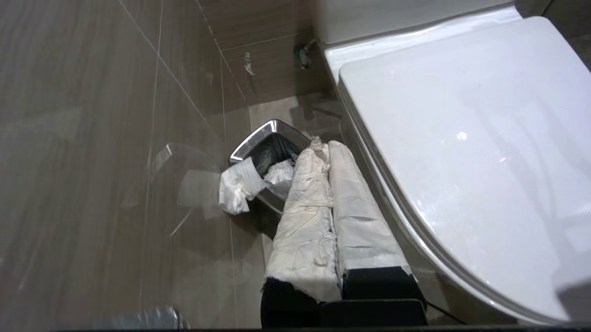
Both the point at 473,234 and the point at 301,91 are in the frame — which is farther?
the point at 301,91

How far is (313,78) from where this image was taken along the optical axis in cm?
108.5

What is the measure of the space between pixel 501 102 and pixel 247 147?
518 mm

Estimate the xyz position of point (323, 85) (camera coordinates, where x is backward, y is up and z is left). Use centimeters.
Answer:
(-112.3, 29.8, -10.6)

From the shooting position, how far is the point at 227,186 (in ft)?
2.170

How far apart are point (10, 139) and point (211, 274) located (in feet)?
1.195

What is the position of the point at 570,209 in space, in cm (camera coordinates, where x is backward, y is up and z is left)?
(-41.1, -6.1, -38.3)

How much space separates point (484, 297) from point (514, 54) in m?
0.420

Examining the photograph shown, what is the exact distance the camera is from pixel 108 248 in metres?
0.281

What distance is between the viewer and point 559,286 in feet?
1.224

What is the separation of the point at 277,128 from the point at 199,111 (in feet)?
0.645

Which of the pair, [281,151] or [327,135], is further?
[327,135]

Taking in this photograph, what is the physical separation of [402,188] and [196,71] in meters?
0.489

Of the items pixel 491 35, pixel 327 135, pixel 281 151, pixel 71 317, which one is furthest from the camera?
pixel 327 135

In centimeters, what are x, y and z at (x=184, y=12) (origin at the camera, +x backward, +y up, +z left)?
(-64.8, 33.1, 24.0)

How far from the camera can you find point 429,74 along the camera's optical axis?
534 mm

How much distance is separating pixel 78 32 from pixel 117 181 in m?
0.155

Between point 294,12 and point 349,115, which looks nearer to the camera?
point 349,115

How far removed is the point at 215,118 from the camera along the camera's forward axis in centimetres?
72.5

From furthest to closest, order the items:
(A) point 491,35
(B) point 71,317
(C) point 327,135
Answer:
(C) point 327,135 > (A) point 491,35 > (B) point 71,317

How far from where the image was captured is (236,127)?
0.931 m

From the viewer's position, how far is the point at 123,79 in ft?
1.191

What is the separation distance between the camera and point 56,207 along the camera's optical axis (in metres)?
0.233
